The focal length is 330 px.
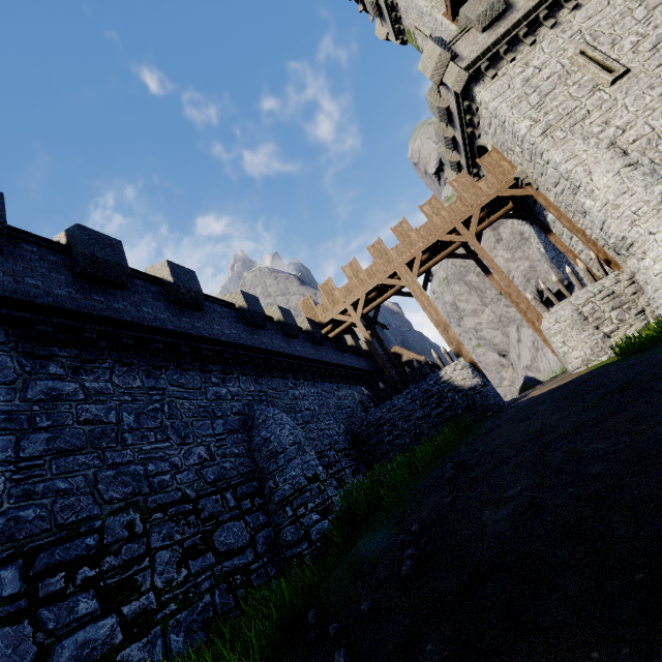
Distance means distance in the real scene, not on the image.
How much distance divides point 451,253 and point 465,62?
9871mm

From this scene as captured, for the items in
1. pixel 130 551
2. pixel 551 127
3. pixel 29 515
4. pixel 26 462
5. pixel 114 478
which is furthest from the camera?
pixel 551 127

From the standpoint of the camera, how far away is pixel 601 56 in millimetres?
14156

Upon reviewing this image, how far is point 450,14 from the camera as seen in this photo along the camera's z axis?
21.1 meters

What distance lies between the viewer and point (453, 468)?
9172mm

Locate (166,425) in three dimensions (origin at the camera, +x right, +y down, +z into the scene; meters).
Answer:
(-4.74, 2.72, 9.51)

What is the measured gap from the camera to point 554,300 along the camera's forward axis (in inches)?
636

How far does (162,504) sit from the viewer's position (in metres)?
8.14

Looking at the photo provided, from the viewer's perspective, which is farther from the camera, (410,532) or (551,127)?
(551,127)

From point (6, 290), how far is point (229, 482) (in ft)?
24.6

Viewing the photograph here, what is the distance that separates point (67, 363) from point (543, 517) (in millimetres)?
10337

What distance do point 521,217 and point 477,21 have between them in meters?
10.1

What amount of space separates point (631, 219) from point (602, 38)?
8591 mm

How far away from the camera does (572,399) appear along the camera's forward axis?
9.12 m

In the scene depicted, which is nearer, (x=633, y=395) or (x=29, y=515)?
(x=29, y=515)

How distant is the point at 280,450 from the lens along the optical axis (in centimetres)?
1157

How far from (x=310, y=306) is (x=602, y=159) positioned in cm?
1630

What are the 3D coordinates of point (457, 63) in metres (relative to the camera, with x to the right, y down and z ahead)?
(6.44, -13.58, 16.81)

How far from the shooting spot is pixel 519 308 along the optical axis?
62.8 ft

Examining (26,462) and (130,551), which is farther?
(130,551)

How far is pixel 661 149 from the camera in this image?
12.8 meters

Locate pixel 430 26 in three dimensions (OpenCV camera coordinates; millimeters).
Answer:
(7134, -21771, 23656)

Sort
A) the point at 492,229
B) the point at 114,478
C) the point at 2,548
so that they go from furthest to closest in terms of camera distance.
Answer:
the point at 492,229
the point at 114,478
the point at 2,548
